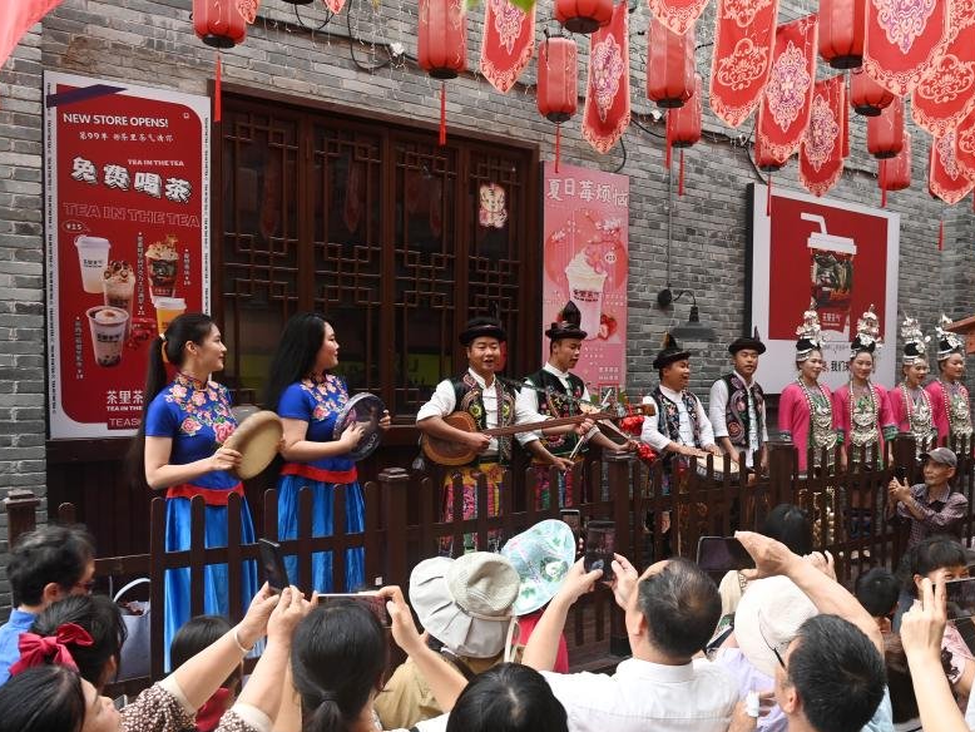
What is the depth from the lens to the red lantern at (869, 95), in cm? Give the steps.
Edges: (851, 73), (889, 105)
Real size across the view ≈ 31.6 cm
Apparent size = √((889 − 851)² + (105 − 73)²) = 50 px
Focal length ≈ 970 px
Depth = focal length × real size ÷ apparent size = 970 × 31.6 ÷ 50 = 613.0 cm
